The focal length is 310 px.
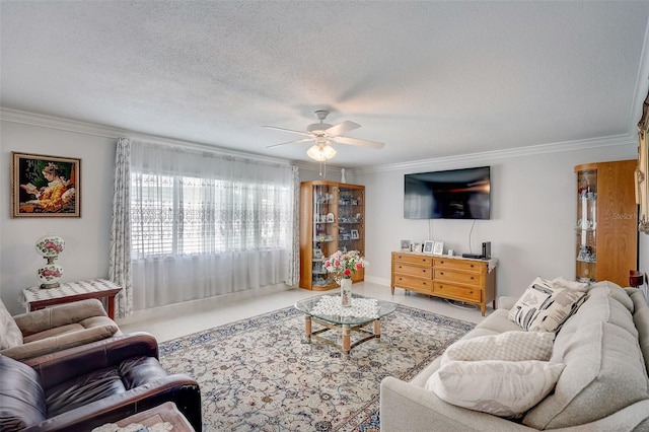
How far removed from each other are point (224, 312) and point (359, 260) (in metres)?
2.22

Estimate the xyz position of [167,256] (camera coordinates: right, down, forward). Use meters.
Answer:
(-2.15, 0.55, 4.27)

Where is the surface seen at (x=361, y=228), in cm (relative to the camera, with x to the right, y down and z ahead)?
(79, 27, 661)

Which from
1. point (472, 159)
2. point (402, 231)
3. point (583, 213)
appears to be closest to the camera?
point (583, 213)

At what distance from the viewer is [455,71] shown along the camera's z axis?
2.16m

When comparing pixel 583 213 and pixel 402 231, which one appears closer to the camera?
pixel 583 213

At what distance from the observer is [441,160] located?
17.8ft

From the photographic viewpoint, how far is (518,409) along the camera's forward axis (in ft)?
3.81

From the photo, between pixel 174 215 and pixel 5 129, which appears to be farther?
pixel 174 215

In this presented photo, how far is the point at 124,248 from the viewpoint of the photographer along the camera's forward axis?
3809 millimetres

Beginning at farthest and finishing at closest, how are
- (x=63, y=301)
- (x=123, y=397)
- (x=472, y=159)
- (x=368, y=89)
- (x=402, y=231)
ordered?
(x=402, y=231), (x=472, y=159), (x=63, y=301), (x=368, y=89), (x=123, y=397)

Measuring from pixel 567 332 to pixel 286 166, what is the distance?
15.3 ft

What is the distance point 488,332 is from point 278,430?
174cm

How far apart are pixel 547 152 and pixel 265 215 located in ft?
14.3

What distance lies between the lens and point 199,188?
14.9 feet

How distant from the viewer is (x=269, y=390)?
247 centimetres

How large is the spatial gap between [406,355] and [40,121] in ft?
14.8

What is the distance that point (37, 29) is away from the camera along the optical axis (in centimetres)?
174

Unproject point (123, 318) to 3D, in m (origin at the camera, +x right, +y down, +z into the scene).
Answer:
(-2.49, 1.28, 3.86)

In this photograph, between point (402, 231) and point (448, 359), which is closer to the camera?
point (448, 359)

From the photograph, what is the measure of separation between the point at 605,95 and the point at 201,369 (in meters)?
4.18

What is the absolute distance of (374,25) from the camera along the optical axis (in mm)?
1658

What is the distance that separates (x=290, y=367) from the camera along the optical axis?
284 cm
